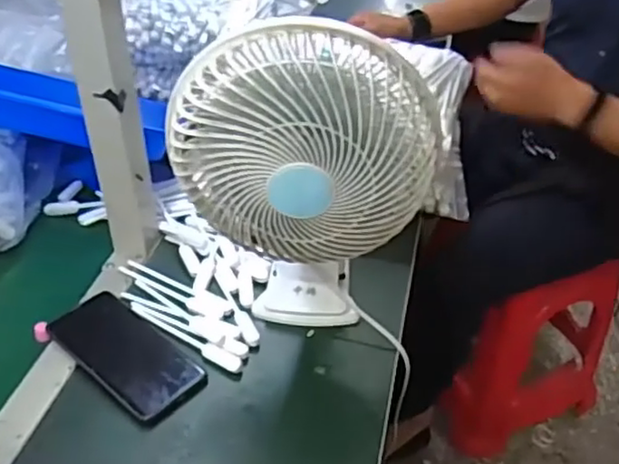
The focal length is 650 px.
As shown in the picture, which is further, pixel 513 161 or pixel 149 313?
pixel 513 161

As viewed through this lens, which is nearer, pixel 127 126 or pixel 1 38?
pixel 127 126

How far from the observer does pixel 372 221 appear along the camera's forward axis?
1.695ft

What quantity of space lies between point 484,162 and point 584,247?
22.9 centimetres

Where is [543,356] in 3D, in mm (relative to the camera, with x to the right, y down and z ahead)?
(547, 292, 1514)

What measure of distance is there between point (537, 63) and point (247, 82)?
0.564 meters

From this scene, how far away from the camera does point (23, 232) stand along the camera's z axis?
2.472 feet

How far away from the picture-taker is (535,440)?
133.8 centimetres

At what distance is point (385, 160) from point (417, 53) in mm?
355

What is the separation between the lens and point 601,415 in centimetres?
136.7

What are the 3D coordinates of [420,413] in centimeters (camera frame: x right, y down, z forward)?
(21.3, 35.0, 124.8)

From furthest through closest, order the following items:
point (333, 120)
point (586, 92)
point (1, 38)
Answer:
point (1, 38) > point (586, 92) > point (333, 120)

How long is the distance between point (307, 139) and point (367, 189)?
6.2 centimetres

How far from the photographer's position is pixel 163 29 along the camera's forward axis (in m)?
0.922

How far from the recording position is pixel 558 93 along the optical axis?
876mm

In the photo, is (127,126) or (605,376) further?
(605,376)

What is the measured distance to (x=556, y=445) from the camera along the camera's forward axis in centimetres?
138.0

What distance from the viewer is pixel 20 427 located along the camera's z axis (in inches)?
22.23

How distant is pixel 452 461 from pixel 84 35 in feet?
3.590

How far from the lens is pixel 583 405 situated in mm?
1381

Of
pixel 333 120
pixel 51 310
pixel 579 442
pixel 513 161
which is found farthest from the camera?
pixel 579 442

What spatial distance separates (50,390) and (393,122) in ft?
1.297

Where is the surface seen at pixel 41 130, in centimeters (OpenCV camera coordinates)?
(-35.0, -13.3, 84.8)
